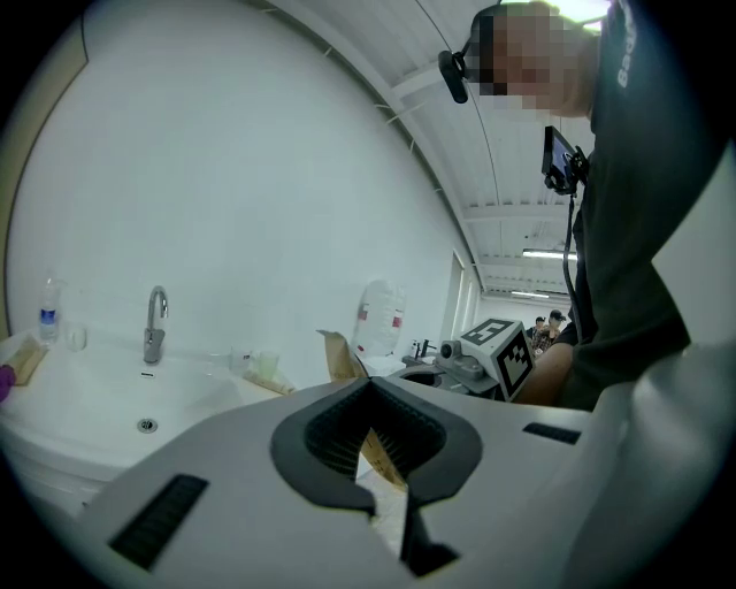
[INFO] point (313, 337) depth from viewpoint (metres): 0.89
[INFO] which nearer point (442, 292) or point (451, 159): point (451, 159)
[INFO] distance from camera to point (473, 301) (metres): 4.41
[INFO] far object point (449, 292) vs point (243, 250): point (449, 292)
[INFO] point (366, 249) camera range (metres): 1.11
[INFO] true distance point (449, 292) to point (313, 337) (metres): 2.49
